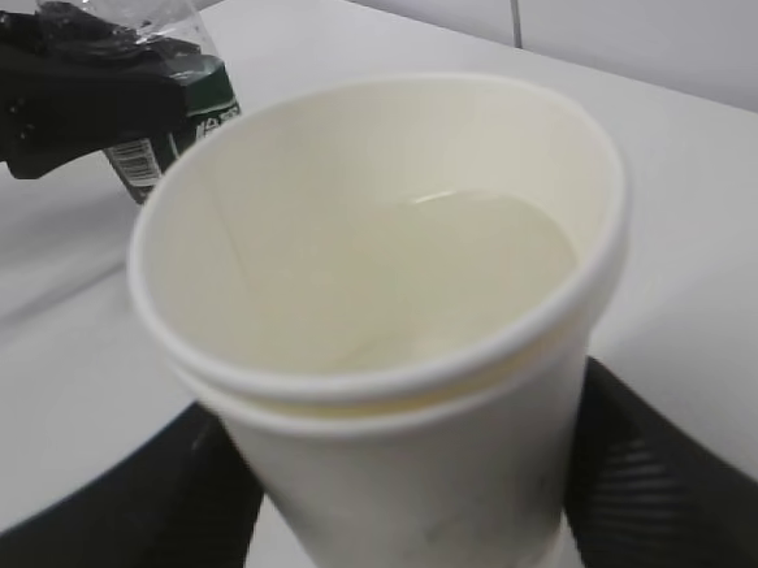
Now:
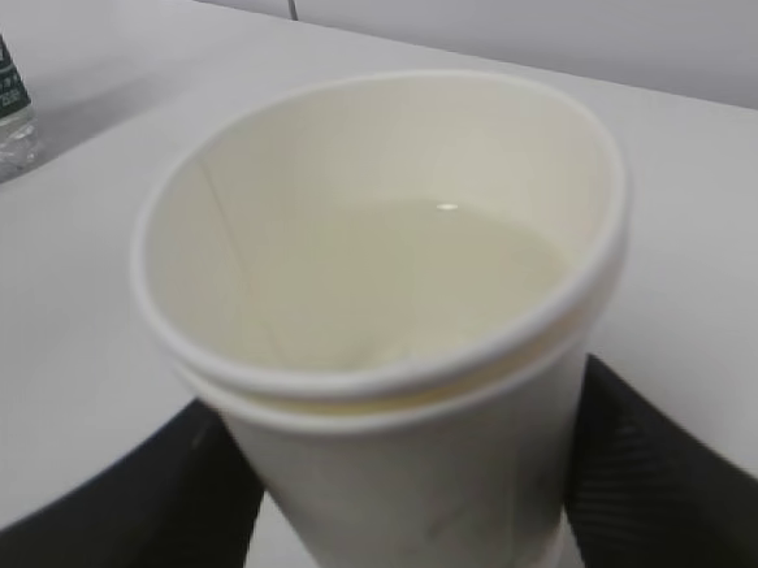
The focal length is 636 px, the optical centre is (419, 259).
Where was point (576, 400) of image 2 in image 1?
on the gripper
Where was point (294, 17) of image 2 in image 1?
[517, 40]
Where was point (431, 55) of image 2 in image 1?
[687, 100]
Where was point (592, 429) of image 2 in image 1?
on the gripper
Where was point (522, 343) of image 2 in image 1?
moved
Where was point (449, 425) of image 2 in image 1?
moved
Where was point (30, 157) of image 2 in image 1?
hidden
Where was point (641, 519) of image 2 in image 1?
on the gripper
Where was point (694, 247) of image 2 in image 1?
out of view
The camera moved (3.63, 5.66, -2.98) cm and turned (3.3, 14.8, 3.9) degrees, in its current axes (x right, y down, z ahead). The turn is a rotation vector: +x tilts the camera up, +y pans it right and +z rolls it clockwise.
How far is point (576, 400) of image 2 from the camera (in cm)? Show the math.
In image 1: it moves with the camera, so can't triangulate
Depth ≈ 10.2 cm
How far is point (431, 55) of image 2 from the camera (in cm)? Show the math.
In image 1: (687, 100)
Lens distortion: small
Without the rotation = (687, 100) rotated by (-3.3, -14.8, -3.9) degrees = (498, 137)
Shift in y = 137 − 55 = 82 px
Pixels from centre = 137 − 259 = -122 px
Depth = (focal length × move down − pixels from centre × move ahead) ÷ shift = (636 × 5.66 − (-122) × (-2.98)) ÷ 82 = (3599.76 − 363.56) ÷ 82 = 3236.2 ÷ 82 = 39.5 cm
